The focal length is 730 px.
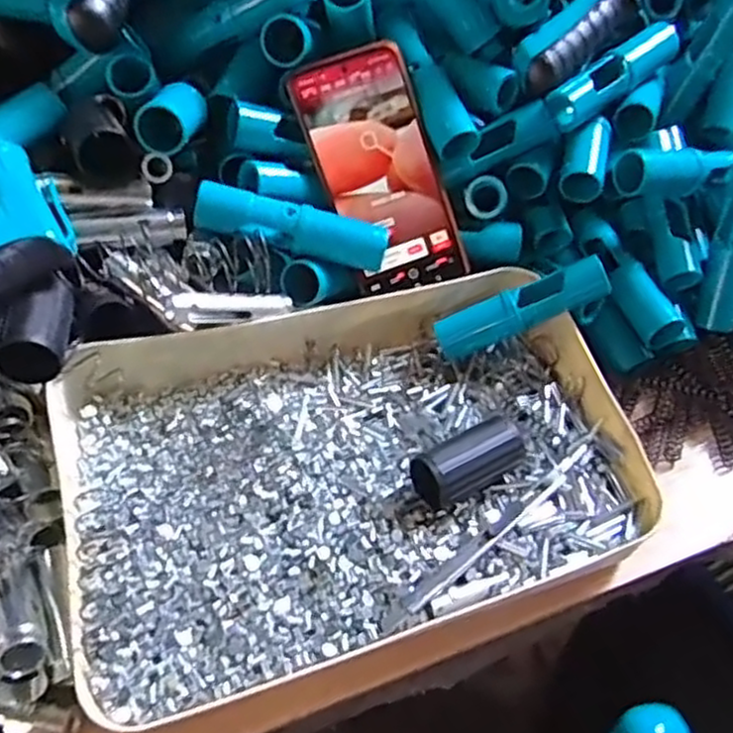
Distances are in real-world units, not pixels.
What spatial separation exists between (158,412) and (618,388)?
1.042ft

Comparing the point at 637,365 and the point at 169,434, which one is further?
the point at 637,365

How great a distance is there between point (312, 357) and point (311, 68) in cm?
18.7

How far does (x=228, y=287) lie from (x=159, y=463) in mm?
116

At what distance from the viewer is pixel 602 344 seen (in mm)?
527

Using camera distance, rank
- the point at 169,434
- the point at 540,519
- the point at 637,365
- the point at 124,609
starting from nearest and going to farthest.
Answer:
the point at 124,609 < the point at 540,519 < the point at 169,434 < the point at 637,365

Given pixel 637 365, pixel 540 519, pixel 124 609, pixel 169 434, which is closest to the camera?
pixel 124 609

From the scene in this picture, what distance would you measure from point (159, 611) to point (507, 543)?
0.617 ft

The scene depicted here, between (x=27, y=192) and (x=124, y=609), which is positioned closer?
(x=124, y=609)

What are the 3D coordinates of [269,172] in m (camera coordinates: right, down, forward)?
(-0.061, -0.123, 0.477)

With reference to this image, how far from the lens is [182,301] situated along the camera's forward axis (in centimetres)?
44.3

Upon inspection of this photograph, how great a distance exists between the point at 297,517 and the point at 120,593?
98mm

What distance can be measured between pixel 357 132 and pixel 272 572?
283 mm

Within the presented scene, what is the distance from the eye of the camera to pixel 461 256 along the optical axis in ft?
1.671

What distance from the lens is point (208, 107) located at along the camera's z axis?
0.500 metres

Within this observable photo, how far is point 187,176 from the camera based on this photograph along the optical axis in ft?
1.571

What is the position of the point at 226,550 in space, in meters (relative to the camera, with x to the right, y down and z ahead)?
(-0.075, 0.099, 0.399)

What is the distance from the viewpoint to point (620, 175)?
1.576 feet

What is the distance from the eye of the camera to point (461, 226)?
52.1 cm

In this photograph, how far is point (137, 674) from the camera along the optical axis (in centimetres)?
36.5

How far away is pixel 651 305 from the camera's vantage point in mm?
492

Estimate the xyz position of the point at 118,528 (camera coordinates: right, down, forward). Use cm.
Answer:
(-13.4, 8.8, 40.7)

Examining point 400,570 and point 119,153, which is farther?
point 119,153
